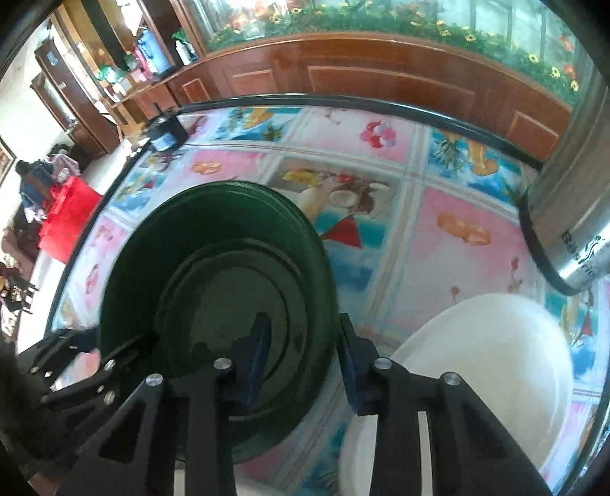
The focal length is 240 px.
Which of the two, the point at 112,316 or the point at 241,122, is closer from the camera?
the point at 112,316

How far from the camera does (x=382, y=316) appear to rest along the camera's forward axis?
0.15m

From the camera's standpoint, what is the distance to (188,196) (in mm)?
159

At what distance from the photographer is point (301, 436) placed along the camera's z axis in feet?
0.42

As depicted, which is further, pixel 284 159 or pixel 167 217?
pixel 284 159

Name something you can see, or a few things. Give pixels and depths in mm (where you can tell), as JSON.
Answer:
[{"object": "steel pot", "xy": [572, 214]}, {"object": "white plate", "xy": [492, 363], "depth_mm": 108}]

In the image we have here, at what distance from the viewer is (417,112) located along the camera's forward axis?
0.23 metres

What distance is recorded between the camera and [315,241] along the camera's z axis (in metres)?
0.12

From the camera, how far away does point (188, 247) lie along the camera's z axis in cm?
18.1

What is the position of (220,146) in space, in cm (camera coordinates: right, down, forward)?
(-11.0, -15.1, 27.8)

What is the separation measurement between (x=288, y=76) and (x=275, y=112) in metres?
0.81

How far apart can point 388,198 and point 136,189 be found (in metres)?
0.36

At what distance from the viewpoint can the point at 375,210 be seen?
0.621ft

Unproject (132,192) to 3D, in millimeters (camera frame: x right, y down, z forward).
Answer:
(-273, -106, 293)

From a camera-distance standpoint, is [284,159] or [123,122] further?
[123,122]

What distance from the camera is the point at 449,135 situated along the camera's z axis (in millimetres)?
211

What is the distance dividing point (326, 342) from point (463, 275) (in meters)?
0.13

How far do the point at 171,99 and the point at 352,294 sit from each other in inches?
55.57
